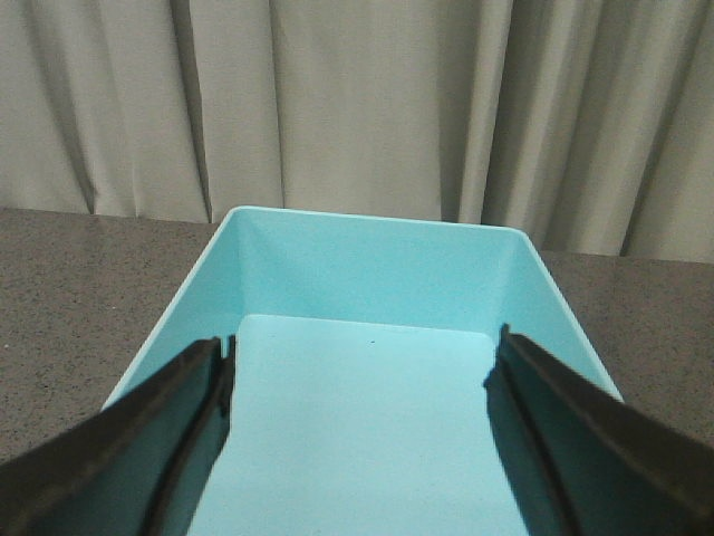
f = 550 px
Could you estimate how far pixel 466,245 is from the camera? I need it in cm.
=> 44.7
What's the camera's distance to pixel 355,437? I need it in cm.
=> 36.4
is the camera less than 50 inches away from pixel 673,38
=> yes
